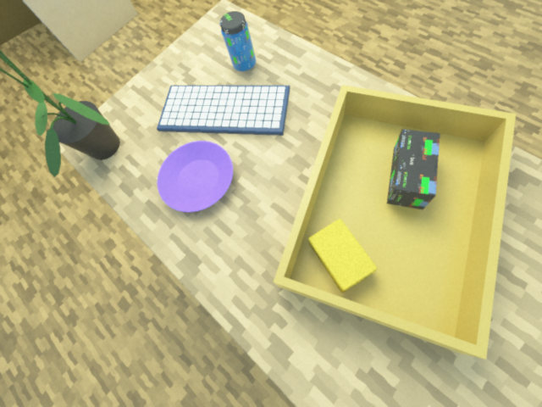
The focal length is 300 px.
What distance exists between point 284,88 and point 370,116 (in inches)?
8.00

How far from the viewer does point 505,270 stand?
491 mm

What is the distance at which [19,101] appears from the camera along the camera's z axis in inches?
74.48

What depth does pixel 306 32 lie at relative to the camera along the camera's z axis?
172.9 centimetres

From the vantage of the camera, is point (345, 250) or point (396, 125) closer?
point (345, 250)

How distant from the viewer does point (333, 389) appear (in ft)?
1.531

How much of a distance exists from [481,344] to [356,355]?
0.174 m

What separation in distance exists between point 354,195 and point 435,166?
0.145m

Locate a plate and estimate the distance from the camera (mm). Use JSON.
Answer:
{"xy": [195, 175], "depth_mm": 644}

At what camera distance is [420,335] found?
0.410m

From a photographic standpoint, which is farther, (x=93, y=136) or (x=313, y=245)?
(x=93, y=136)

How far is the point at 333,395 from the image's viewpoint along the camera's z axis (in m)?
0.464

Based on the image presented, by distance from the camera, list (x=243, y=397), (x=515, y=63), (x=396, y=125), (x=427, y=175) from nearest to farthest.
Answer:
(x=427, y=175), (x=396, y=125), (x=243, y=397), (x=515, y=63)

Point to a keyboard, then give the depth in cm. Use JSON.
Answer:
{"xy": [225, 109], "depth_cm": 68.1}

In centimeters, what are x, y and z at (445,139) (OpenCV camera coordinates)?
(34.4, -12.6, 58.8)

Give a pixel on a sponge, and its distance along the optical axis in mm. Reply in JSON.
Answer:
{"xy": [341, 255], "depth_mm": 498}

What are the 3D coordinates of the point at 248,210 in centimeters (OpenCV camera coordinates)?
(-4.5, 1.5, 59.9)

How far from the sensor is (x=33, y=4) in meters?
1.602

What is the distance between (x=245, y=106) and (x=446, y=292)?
0.541 m

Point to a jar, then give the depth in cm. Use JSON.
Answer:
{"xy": [238, 41], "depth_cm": 65.3}

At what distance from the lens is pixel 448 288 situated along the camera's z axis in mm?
491
